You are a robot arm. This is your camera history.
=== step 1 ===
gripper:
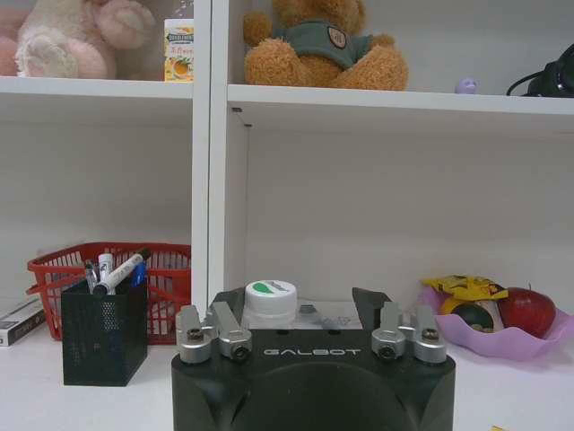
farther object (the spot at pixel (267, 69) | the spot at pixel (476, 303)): spot at pixel (476, 303)
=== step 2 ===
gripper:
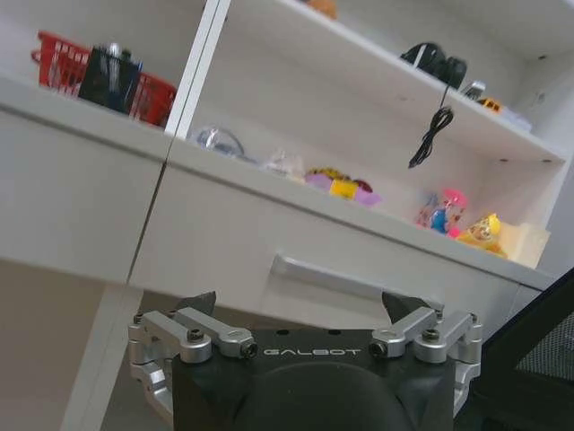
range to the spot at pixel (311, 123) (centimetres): 95.9
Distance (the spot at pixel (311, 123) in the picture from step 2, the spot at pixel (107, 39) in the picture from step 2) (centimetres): 52.5
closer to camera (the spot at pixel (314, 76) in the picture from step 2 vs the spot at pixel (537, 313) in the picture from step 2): spot at pixel (537, 313) in the picture from step 2
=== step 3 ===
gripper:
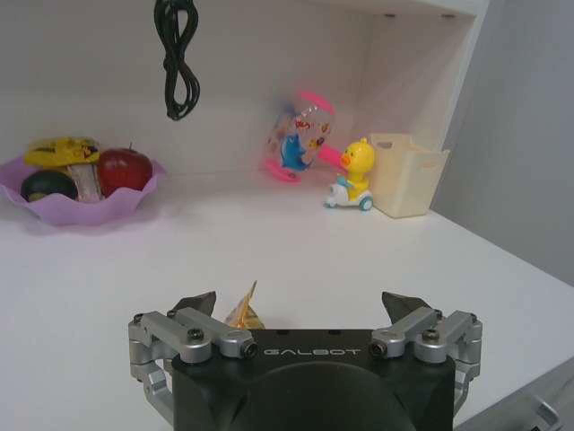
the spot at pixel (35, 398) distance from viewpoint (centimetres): 24.6
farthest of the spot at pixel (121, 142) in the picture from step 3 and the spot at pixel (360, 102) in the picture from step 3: spot at pixel (360, 102) in the picture from step 3
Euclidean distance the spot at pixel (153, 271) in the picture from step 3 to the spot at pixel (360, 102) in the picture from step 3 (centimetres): 61.4
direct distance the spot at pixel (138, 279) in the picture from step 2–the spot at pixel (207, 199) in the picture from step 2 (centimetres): 9.8
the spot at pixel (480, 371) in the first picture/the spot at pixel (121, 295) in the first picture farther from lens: spot at pixel (480, 371) in the first picture
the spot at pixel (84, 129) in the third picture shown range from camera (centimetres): 57.7
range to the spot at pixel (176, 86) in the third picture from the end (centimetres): 38.5
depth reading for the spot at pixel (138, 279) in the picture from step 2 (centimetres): 32.6
